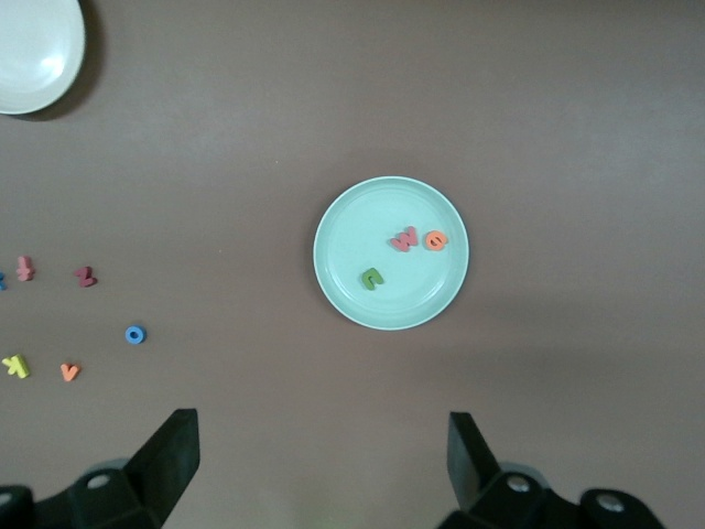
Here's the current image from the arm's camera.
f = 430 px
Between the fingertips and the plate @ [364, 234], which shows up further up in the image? The plate @ [364, 234].
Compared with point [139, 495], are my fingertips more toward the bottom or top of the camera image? Top.
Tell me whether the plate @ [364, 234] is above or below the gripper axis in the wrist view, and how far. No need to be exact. Up: 0.06 metres.
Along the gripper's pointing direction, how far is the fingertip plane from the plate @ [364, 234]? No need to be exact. 0.40 metres.
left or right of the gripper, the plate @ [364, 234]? Right.
